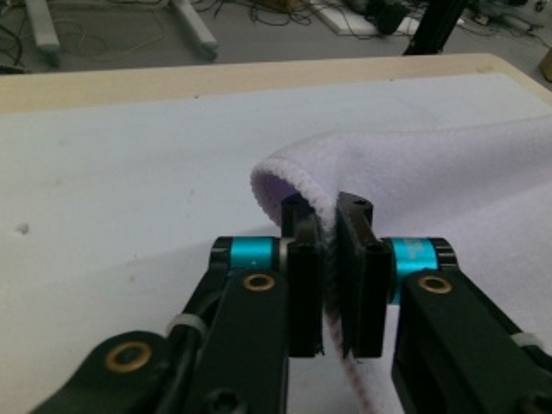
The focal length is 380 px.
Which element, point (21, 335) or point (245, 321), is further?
point (21, 335)

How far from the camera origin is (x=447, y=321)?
0.061m

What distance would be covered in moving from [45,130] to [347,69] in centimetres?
27.4

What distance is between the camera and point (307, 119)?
292mm

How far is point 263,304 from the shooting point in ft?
0.211

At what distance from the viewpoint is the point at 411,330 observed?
0.068m

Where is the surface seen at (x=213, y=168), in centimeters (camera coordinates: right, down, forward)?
(-3.9, -2.4, 23.5)

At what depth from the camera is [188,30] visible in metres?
1.625

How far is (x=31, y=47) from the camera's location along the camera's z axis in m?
1.354

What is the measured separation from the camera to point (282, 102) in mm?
300

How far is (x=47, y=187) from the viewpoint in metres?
0.200

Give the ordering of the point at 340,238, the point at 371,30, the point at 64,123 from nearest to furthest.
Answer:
the point at 340,238 < the point at 64,123 < the point at 371,30

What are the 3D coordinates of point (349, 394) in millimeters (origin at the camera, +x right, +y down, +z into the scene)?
(32, 82, 162)

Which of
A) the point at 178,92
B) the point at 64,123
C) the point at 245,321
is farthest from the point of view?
the point at 178,92

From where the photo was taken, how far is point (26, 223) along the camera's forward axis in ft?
0.601

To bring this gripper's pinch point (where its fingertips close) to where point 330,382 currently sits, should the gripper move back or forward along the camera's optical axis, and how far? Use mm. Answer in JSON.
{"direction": "forward", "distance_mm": 50}

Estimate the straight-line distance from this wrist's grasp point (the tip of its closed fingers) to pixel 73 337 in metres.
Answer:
0.113

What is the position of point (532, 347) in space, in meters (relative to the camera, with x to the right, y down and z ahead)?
(0.042, 0.023, 0.060)

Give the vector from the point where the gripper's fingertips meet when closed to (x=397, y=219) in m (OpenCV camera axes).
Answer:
(0.050, -0.001, 0.078)

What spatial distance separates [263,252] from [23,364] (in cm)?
12.0

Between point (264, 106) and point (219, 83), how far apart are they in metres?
0.047

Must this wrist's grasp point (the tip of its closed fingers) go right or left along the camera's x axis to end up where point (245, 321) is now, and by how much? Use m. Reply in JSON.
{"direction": "left", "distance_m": 0.018}

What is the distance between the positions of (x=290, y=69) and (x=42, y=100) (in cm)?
20.6

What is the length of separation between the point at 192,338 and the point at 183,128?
209mm

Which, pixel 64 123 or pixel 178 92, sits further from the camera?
pixel 178 92

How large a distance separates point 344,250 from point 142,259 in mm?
125

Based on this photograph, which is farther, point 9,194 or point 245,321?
point 9,194
